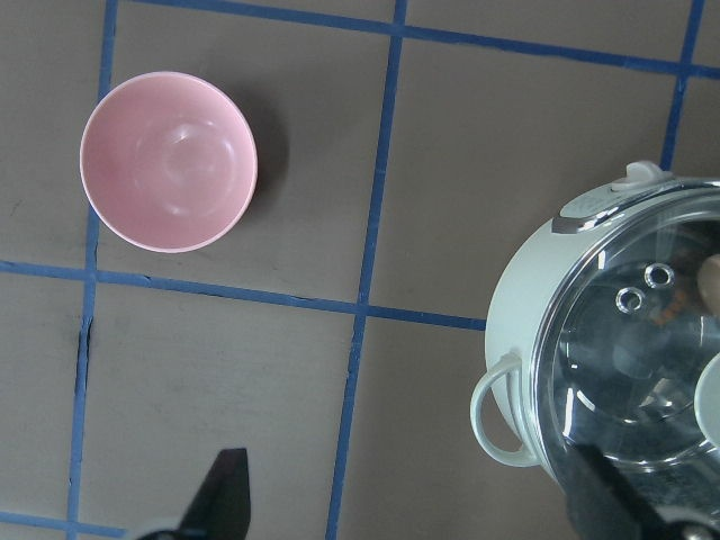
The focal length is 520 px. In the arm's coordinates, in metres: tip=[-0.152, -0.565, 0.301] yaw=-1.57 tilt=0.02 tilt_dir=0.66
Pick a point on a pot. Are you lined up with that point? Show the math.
Pot: at (518, 293)
Where the gripper would land: (381, 305)
Gap right in the picture ≈ 0.097 m
Gap up in the picture ≈ 0.021 m
Picture right, in the arm's axes = (cos(yaw), sin(yaw)) = (cos(-1.57), sin(-1.57)) = (0.001, -1.000)
Picture up, in the arm's axes = (-sin(yaw), cos(yaw)) = (1.000, 0.001)
Move = gap right × picture right + gap up × picture up = 0.097 × (0.001, -1.000) + 0.021 × (1.000, 0.001) = (0.021, -0.097) m
Target = tip + move = (-0.152, -0.565) + (0.021, -0.097) = (-0.131, -0.662) m
Distance to move = √(0.021² + (-0.097)²) = 0.099 m
Lined up (within 0.02 m)? 0.099 ≥ 0.02, so no
